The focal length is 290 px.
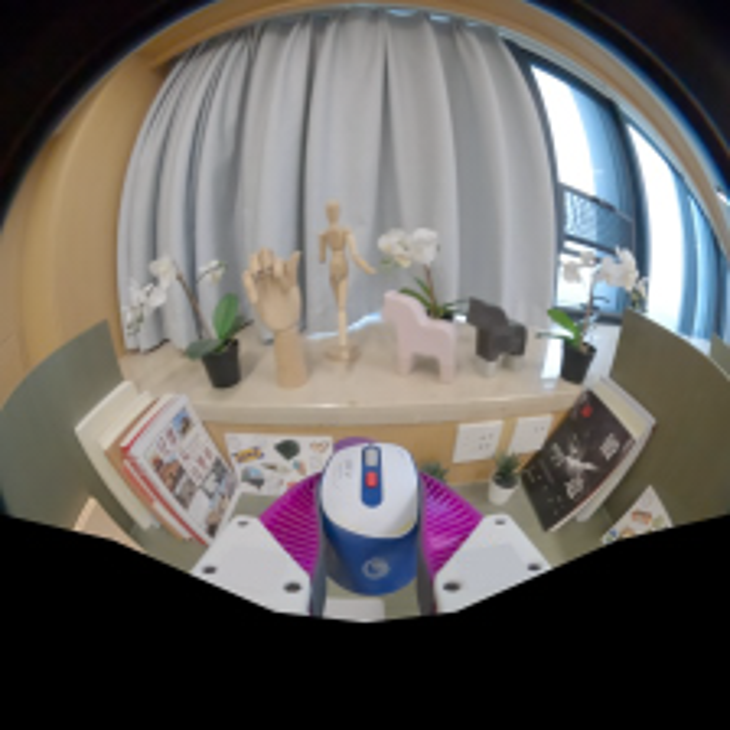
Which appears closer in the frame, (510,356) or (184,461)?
(184,461)

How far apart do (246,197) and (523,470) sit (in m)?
0.966

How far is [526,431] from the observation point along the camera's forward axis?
48.2cm

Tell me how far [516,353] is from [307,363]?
0.438 meters

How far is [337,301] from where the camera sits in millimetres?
553

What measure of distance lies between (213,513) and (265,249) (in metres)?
0.477

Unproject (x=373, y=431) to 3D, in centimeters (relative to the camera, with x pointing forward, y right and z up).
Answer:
(48.1, 1.3, -11.6)

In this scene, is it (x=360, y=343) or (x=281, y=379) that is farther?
(x=360, y=343)

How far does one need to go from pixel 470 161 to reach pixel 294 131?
501mm

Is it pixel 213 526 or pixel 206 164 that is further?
pixel 206 164

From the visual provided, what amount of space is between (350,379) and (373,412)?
101 millimetres

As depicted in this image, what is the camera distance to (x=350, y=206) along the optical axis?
690 millimetres

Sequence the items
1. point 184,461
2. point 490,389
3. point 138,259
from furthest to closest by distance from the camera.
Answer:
point 138,259
point 490,389
point 184,461

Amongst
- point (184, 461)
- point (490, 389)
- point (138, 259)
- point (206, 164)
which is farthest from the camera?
point (138, 259)

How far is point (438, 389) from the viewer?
49.4cm

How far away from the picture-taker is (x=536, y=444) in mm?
495

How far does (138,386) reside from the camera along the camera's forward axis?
524 millimetres

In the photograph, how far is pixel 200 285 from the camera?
0.669m

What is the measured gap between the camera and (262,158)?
549 mm

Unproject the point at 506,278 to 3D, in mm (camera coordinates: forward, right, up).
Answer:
(709, 397, 240)

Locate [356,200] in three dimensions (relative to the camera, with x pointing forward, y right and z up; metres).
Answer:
(0.685, -0.024, 0.444)

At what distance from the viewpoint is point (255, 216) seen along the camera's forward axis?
0.628m

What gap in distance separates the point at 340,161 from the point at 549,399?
0.766 meters
